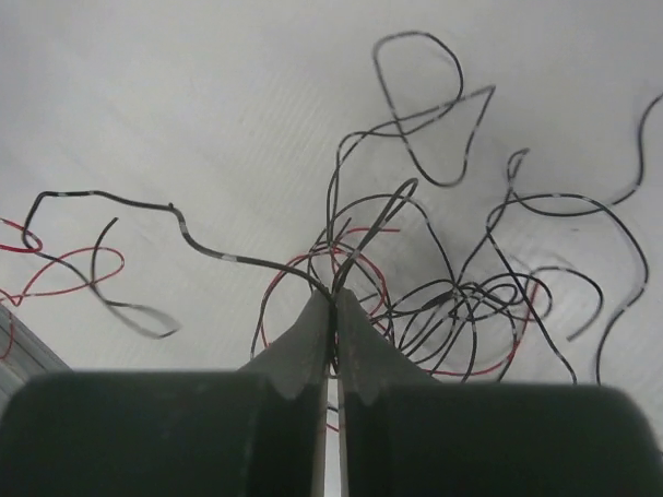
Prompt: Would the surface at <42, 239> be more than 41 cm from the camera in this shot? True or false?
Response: False.

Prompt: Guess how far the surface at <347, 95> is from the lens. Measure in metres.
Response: 0.238 m.

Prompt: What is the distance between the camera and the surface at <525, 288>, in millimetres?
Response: 218 mm.

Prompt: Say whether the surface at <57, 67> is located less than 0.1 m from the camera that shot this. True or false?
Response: False.

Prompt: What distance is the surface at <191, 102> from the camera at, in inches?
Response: 10.3 in.

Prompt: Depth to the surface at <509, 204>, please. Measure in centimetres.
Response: 21.8 cm.

